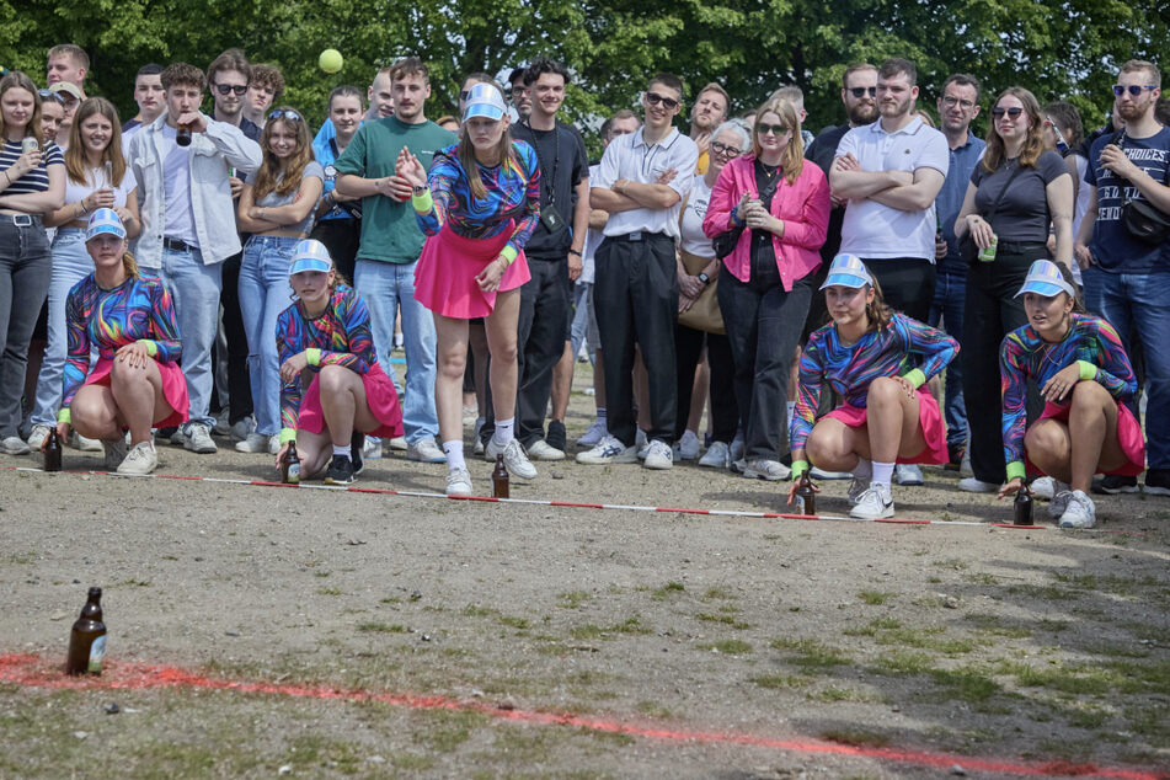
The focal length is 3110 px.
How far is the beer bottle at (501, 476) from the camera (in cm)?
1599.2
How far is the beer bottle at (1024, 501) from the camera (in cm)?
1545.3
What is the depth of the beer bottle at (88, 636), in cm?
863.3
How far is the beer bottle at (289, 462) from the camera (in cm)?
1657.8
